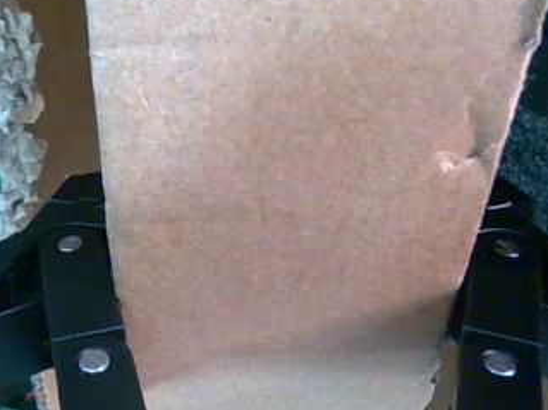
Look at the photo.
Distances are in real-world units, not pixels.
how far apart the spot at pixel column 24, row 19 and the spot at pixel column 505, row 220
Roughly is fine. around 13 centimetres
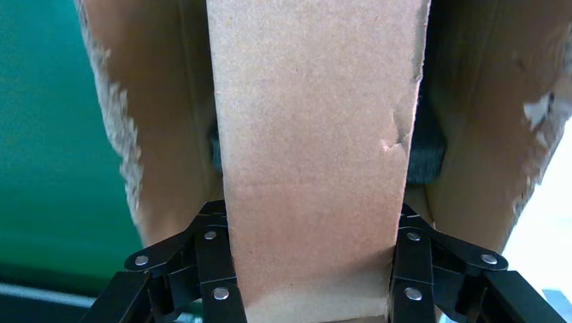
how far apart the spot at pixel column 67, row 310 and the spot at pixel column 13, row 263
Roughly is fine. around 56 centimetres
